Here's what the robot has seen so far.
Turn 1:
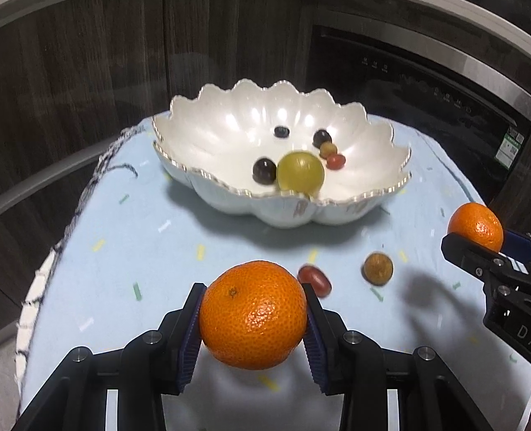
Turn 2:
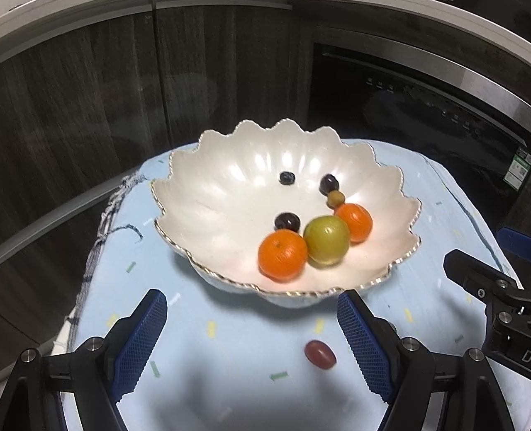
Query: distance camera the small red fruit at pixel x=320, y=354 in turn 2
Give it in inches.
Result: 7.0
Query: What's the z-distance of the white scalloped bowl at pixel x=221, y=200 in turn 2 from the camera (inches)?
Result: 12.4
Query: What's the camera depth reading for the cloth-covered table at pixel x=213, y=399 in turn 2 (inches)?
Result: 6.2
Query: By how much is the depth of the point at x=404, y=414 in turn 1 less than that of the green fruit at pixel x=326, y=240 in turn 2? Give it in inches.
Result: 7.0
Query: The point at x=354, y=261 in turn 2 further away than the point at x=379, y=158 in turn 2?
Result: No.
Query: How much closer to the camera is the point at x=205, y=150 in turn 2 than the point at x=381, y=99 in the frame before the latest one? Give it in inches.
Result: 8.3
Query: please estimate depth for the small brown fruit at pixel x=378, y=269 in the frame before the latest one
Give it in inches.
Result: 7.5
